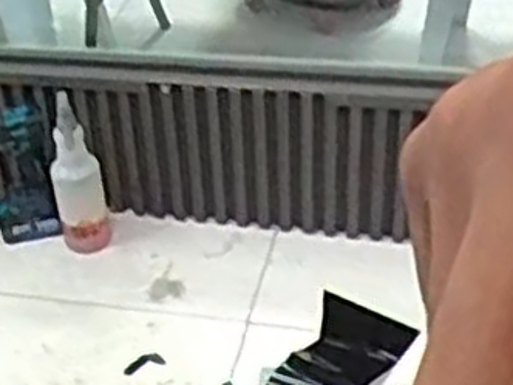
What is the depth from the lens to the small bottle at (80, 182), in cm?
177.3
